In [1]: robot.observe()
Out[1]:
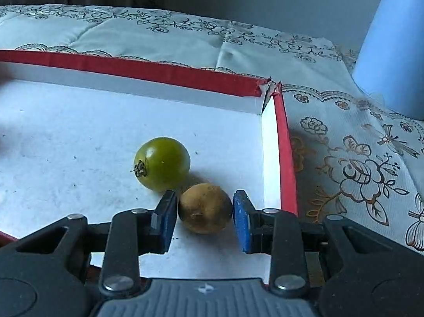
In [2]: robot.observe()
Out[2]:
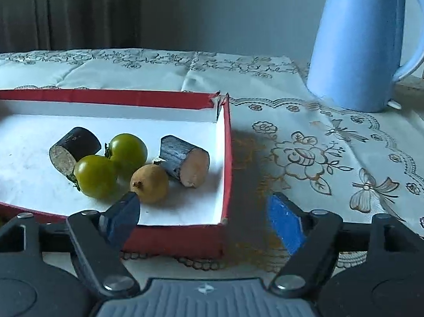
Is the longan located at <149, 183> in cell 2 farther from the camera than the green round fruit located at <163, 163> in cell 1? yep
